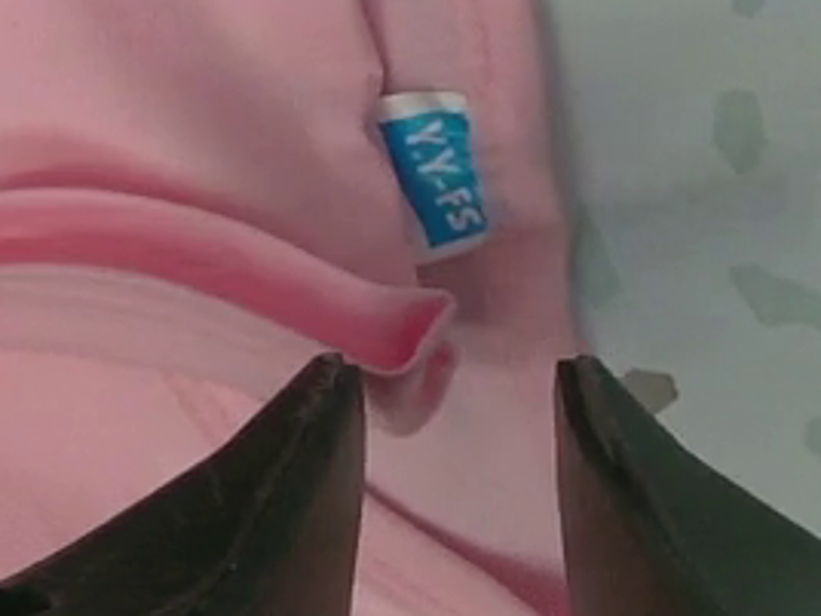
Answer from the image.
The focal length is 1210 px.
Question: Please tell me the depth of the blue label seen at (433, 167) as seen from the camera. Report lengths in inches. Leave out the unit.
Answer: 6.6

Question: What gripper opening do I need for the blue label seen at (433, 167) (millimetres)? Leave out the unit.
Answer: 12

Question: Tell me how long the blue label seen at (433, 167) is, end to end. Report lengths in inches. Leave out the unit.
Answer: 0.9

